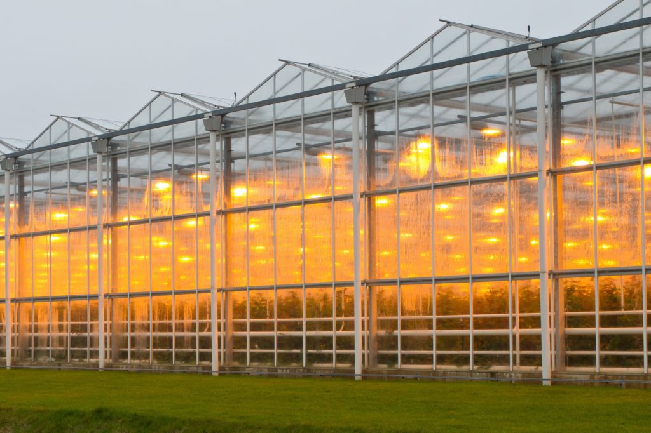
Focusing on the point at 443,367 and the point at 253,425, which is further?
the point at 443,367

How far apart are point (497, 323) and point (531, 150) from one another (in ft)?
18.2

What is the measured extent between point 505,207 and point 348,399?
8388 mm

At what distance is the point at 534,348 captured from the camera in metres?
31.5

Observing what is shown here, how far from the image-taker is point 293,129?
3866 cm

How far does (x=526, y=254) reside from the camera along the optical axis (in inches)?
1256

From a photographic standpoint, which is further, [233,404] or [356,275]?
[356,275]

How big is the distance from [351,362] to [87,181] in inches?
667

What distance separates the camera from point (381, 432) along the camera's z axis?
21875 millimetres

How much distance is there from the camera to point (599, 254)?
30.4 m

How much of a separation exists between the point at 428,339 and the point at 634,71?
35.7 ft

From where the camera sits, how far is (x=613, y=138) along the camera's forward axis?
3025cm

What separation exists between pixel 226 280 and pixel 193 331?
265 centimetres

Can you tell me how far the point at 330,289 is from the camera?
36969 mm

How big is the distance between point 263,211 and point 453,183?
28.8 ft

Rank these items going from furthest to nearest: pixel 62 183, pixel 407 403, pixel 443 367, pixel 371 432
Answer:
1. pixel 62 183
2. pixel 443 367
3. pixel 407 403
4. pixel 371 432

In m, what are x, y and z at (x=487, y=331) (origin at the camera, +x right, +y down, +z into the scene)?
(5.17, 3.67, 32.56)

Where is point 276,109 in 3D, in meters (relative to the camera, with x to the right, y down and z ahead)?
(-1.89, -4.11, 39.25)

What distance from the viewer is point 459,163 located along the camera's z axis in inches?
1323

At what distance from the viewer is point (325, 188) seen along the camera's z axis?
37375 millimetres

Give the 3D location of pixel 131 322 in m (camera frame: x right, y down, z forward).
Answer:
(-8.36, 4.58, 44.00)

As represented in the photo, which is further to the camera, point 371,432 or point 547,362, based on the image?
point 547,362

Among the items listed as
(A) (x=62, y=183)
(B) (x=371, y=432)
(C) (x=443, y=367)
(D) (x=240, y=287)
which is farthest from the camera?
(A) (x=62, y=183)
